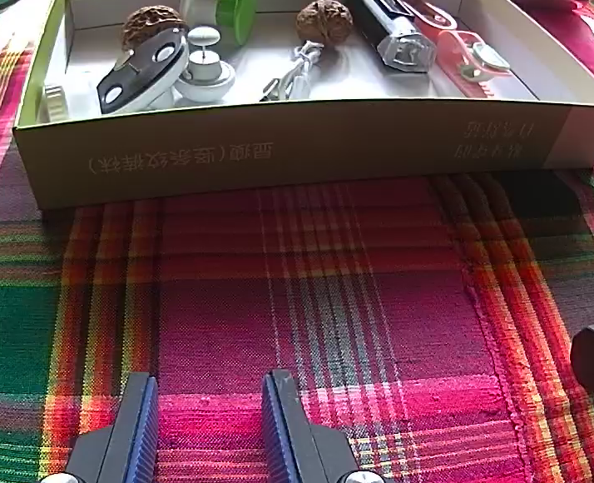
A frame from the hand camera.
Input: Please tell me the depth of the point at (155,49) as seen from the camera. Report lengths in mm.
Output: 189 mm
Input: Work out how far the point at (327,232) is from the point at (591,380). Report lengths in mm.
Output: 98 mm
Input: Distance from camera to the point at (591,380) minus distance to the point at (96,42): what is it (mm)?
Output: -104 mm
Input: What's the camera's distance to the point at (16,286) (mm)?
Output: 140 mm
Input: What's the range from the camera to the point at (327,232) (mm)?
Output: 167 mm
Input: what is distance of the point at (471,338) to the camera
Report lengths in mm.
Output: 146 mm
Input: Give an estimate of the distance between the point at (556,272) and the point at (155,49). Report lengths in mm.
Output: 174 mm
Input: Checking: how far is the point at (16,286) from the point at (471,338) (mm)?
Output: 139 mm
